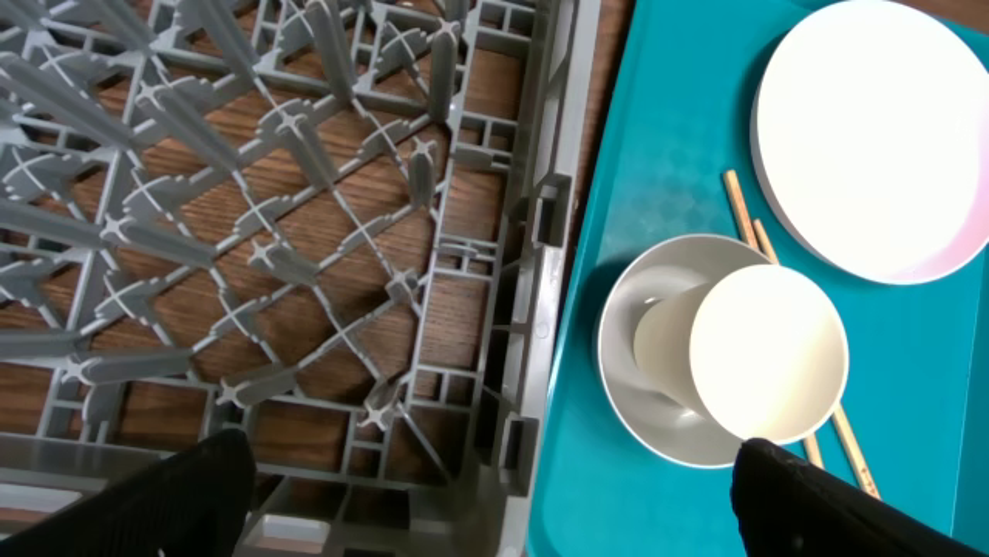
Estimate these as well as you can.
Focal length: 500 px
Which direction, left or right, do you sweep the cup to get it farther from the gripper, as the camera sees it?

right

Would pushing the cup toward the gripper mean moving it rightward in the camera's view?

no

